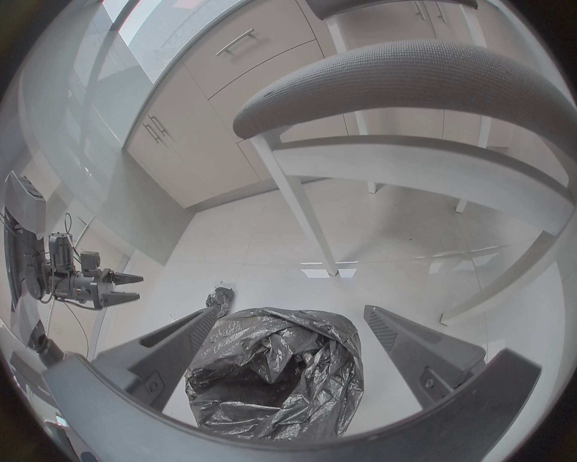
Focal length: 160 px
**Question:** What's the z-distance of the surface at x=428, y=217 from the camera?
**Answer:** 40.6 cm.

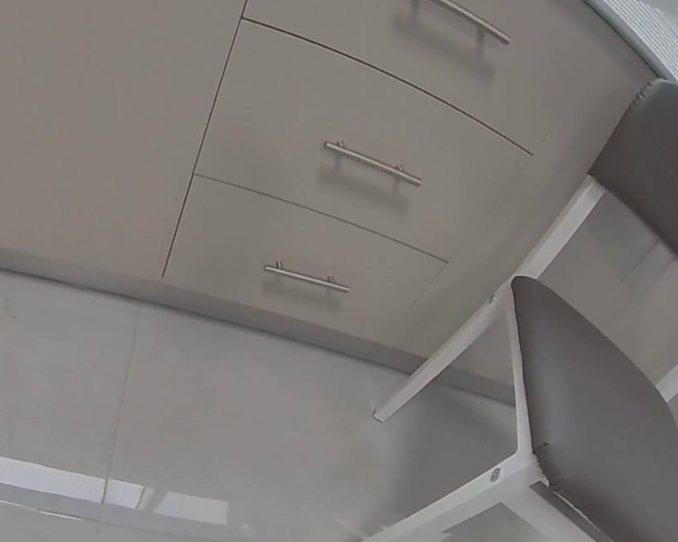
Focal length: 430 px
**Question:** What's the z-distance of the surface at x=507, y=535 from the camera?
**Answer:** 87.2 cm.

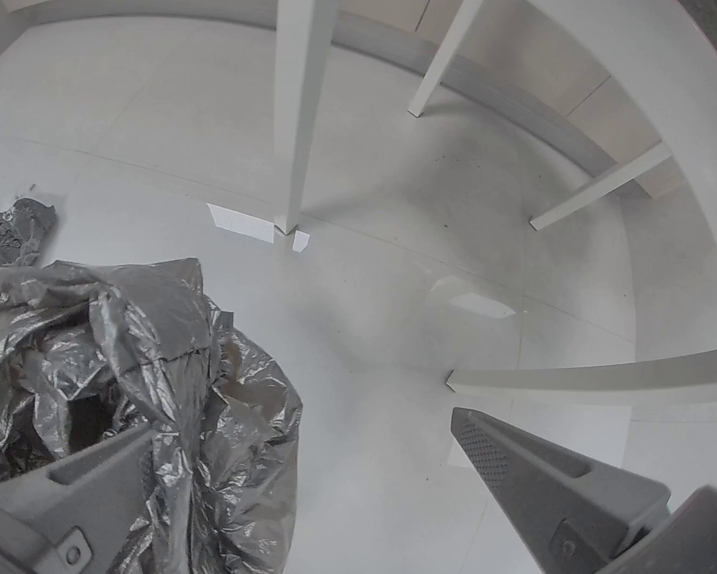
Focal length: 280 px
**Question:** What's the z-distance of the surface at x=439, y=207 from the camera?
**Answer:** 46.3 cm.

